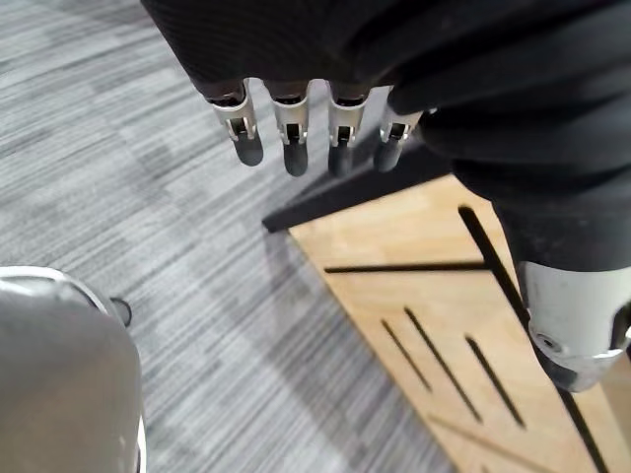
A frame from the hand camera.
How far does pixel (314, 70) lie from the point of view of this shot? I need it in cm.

It's 7.5 cm away.

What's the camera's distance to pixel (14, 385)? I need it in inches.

4.5 in from the camera.

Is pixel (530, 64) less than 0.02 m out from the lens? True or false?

False.

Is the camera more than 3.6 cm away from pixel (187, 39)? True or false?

True.

